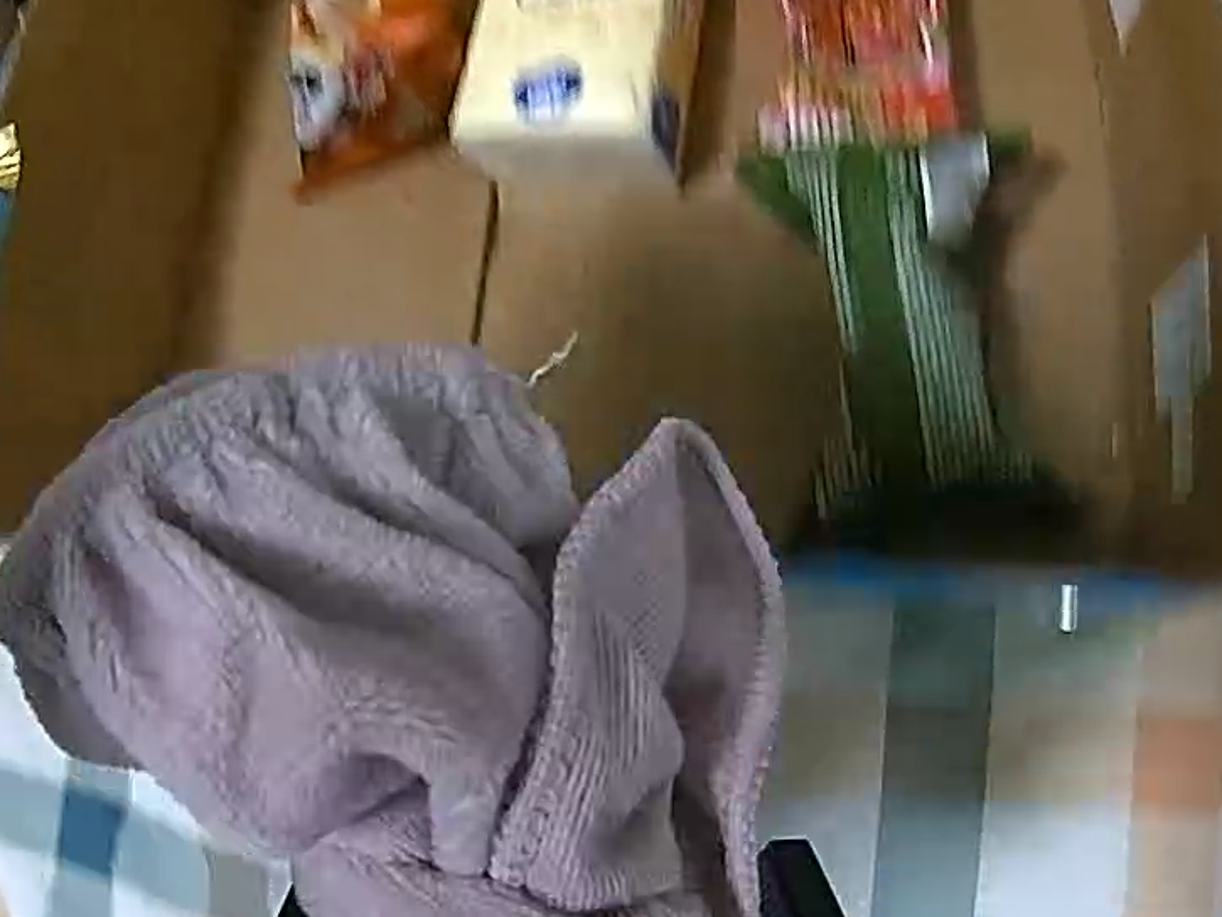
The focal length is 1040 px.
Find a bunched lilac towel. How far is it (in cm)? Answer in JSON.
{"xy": [434, 634], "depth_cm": 9.4}
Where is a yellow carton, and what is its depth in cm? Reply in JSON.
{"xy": [585, 44], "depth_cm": 27.8}
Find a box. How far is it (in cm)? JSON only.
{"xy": [1192, 162], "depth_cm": 19.7}
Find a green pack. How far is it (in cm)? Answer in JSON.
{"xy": [905, 331], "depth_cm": 23.2}
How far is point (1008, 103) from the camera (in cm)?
27.9
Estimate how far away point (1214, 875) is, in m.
0.242
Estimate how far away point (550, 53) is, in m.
0.281
